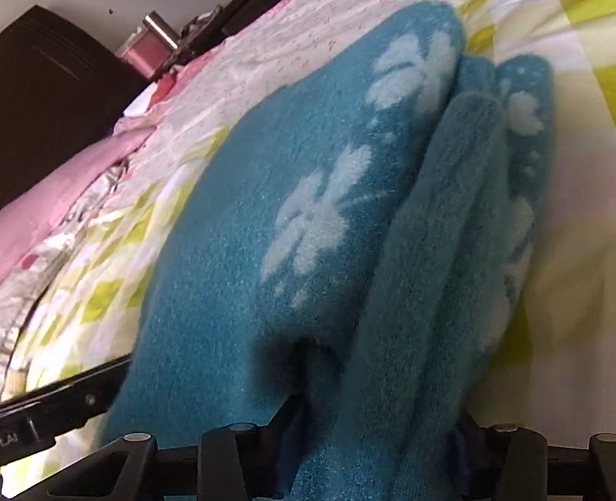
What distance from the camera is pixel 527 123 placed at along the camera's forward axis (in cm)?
17.9

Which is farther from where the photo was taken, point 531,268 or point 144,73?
point 144,73

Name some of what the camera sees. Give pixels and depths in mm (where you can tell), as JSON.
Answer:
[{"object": "garment", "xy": [321, 209]}, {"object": "pink pillow", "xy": [39, 228], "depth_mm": 956}]

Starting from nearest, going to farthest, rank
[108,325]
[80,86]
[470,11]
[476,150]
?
[476,150], [470,11], [108,325], [80,86]

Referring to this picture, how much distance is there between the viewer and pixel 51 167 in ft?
4.119

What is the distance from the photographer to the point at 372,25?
1.632ft

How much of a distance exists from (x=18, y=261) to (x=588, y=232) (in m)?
1.024

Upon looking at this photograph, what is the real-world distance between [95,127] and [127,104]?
0.530ft

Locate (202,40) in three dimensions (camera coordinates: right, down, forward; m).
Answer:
(-0.366, -0.700, 1.469)

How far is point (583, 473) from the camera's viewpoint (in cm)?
7.1

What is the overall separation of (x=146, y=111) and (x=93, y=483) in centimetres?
142.1

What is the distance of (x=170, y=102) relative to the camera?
122.6cm

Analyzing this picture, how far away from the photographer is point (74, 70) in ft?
4.525

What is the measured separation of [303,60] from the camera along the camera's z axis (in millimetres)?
587

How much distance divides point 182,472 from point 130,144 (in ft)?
3.658

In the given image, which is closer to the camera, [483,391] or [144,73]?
[483,391]

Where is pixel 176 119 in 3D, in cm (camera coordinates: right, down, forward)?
(-29.1, -28.7, 99.5)

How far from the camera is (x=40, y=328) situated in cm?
70.5
